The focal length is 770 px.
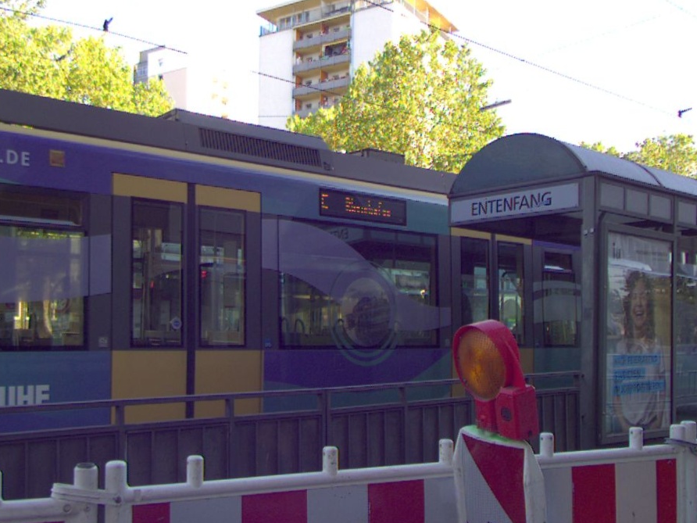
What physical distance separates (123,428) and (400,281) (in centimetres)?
353

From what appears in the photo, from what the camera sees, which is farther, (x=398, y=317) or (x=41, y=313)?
(x=398, y=317)

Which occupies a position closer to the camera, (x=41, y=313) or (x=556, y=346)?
(x=41, y=313)

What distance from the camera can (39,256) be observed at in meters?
5.90

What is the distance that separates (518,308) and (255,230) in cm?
409

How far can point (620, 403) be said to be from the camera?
23.8ft

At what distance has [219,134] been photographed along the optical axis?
743 cm

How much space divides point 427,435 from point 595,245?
2503mm

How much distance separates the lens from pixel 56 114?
6286 millimetres

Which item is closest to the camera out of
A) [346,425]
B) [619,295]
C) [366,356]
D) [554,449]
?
[346,425]

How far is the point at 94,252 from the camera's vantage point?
6352mm

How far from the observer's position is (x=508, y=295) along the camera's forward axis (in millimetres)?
9889

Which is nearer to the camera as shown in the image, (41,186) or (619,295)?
(41,186)

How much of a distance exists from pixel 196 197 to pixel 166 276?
0.76 meters

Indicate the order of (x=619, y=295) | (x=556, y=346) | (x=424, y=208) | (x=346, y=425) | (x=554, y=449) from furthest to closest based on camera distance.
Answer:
(x=556, y=346)
(x=424, y=208)
(x=619, y=295)
(x=554, y=449)
(x=346, y=425)

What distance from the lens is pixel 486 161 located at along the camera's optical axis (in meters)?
7.80

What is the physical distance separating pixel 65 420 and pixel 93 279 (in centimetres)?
113

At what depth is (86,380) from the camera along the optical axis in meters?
6.07

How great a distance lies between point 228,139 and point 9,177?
228cm

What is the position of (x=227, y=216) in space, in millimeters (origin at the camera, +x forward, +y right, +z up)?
(7125, -1130, 400)

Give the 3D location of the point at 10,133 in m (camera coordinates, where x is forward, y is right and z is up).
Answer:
(5.85, -2.65, 0.97)

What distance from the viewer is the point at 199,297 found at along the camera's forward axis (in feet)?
24.2

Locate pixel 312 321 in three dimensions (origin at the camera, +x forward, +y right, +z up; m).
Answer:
(7.71, -0.38, -0.58)
